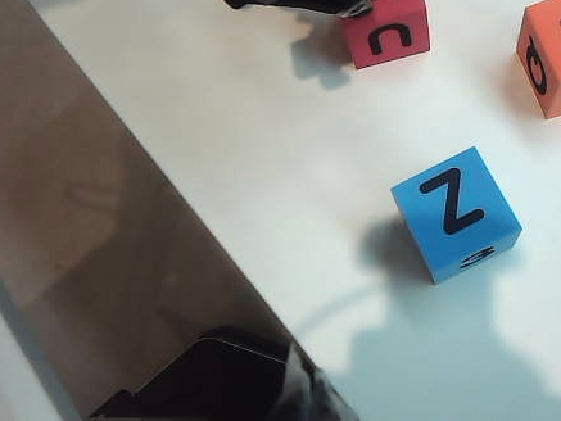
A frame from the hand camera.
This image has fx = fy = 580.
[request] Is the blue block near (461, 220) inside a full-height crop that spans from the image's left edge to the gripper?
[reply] no
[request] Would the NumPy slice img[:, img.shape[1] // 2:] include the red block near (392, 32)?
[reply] yes
